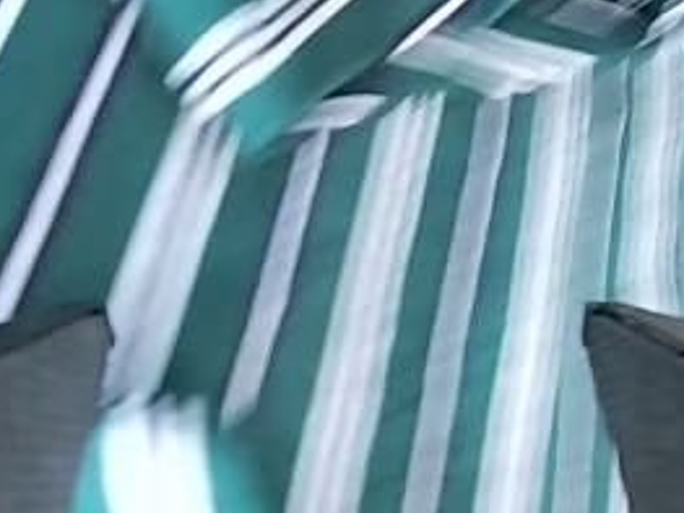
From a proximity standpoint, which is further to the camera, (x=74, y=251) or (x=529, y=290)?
(x=529, y=290)

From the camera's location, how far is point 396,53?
180mm

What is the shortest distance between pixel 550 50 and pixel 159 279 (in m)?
0.13

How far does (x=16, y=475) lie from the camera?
8.0cm

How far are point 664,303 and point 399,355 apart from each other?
8.8cm

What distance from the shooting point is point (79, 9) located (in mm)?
142

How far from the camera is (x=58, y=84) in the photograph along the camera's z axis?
13.8 cm

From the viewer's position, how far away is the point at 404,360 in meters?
0.17

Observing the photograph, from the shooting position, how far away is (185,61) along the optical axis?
15.0cm

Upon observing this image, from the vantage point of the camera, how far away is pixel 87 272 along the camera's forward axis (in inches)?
5.30

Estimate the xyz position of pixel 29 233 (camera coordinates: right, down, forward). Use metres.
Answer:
(-0.053, -0.004, 0.131)

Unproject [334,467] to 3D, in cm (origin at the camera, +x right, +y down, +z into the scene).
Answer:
(-0.2, 4.1, 15.3)

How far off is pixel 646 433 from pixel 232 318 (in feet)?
0.27

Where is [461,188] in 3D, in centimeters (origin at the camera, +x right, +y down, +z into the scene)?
(2.8, -1.6, 18.8)

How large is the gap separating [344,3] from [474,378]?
0.09m

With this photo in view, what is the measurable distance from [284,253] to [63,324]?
2.71 inches

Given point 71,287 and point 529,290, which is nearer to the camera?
point 71,287

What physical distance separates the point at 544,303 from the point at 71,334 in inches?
4.89

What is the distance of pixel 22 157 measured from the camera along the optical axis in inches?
5.20

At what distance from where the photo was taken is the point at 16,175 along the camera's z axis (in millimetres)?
131
